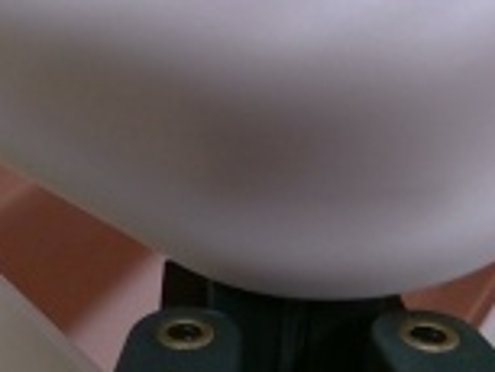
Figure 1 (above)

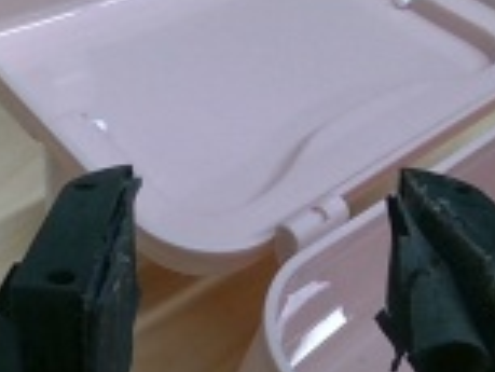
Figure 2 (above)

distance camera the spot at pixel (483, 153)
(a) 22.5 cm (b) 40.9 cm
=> (a)
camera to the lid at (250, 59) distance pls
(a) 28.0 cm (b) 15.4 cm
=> (a)
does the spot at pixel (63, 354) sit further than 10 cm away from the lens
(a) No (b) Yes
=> (a)
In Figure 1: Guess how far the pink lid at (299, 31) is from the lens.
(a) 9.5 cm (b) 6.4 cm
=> (b)
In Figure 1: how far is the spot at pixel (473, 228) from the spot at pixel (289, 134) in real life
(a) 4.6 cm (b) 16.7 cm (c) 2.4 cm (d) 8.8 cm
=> (c)
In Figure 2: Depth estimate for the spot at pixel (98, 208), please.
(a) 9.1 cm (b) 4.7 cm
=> (a)
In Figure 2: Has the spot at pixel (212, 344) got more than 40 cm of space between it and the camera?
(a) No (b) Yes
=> (a)
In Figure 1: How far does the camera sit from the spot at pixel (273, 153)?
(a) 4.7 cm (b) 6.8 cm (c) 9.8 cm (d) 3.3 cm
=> (b)
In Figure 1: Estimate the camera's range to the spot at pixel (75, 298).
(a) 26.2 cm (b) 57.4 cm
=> (a)
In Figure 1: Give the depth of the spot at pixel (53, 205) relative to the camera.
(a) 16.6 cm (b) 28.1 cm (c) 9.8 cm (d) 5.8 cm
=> (b)
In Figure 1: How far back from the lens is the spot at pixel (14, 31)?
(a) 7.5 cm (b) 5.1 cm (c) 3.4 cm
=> (a)
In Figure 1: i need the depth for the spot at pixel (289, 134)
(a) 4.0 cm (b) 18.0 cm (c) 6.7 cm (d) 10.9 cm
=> (c)
